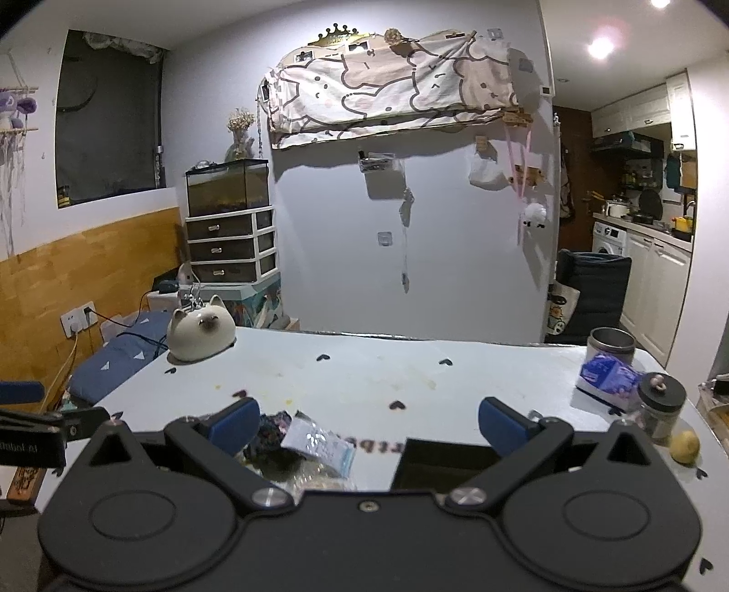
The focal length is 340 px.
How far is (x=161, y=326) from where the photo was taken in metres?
1.035

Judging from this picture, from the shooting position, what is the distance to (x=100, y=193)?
1.007 meters

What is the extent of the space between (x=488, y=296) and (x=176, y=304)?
4.156 feet

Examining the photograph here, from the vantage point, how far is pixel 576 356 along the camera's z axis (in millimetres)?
646

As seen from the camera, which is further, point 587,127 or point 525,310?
point 587,127

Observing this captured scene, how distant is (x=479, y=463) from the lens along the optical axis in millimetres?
363

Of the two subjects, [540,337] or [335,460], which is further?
[540,337]

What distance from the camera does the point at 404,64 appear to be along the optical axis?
39.22 inches

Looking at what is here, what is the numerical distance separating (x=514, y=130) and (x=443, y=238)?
1.650 ft

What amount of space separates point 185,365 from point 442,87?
119.6 centimetres

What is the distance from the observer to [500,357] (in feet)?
2.214

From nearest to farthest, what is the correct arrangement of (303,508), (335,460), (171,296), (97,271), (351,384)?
(303,508) < (335,460) < (351,384) < (97,271) < (171,296)

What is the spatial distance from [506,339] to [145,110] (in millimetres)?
2005

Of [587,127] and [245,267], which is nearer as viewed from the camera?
[245,267]

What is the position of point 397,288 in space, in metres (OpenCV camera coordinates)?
(0.103, -0.111, 1.364)

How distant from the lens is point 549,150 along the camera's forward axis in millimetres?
1019

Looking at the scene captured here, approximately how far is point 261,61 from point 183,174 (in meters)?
0.652

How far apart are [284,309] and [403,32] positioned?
130.5 centimetres

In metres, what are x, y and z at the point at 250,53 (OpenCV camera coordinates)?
(-0.535, -1.157, 1.086)

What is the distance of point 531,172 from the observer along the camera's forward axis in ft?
3.474

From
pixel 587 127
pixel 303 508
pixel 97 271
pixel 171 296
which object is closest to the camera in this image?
pixel 303 508

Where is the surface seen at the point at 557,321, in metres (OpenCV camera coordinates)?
(0.789, 0.024, 1.293)

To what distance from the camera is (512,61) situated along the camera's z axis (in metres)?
0.901
